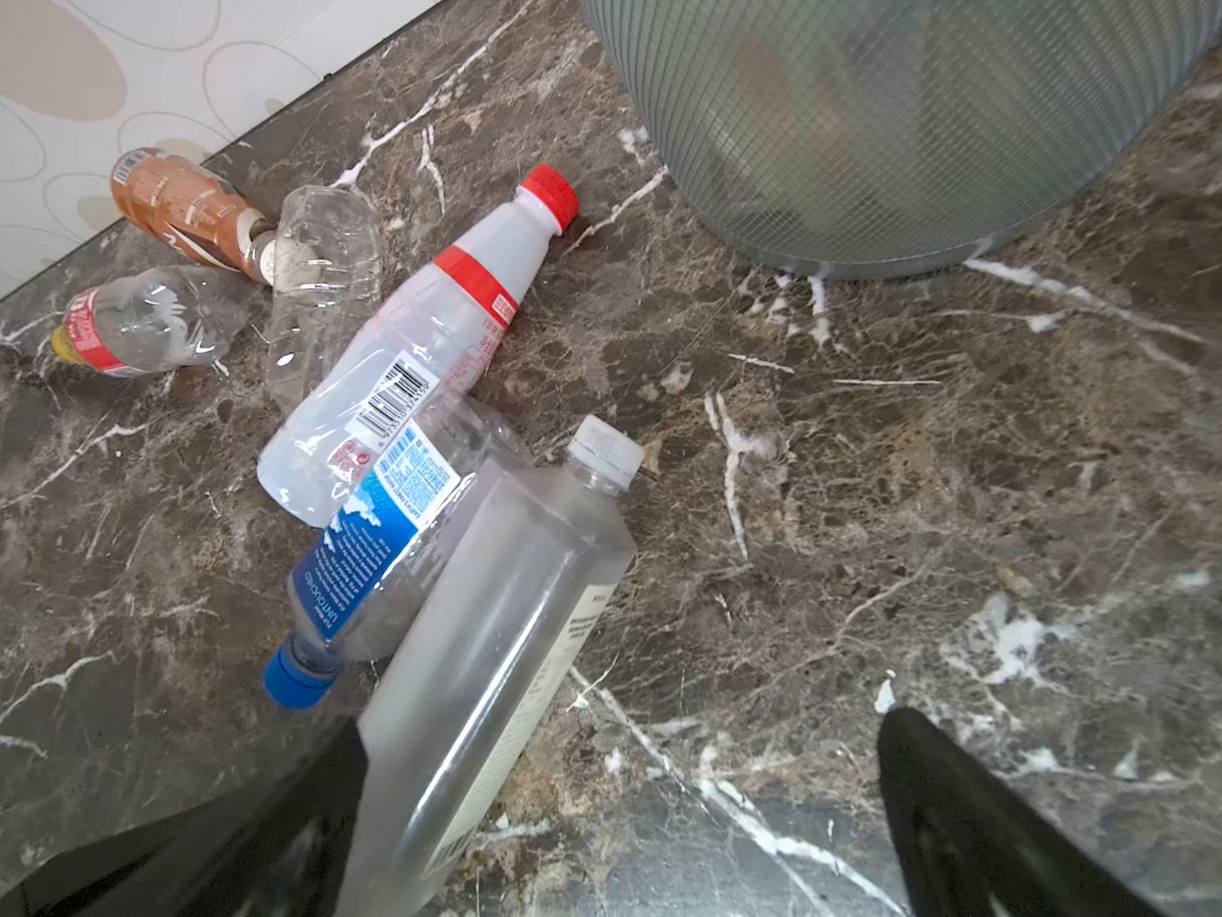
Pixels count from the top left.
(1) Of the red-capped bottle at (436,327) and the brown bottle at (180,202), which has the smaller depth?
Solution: Going with the red-capped bottle.
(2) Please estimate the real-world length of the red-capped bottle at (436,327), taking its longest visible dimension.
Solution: 202 mm, roughly.
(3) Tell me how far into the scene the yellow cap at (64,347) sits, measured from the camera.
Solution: It's roughly 396 mm from the lens.
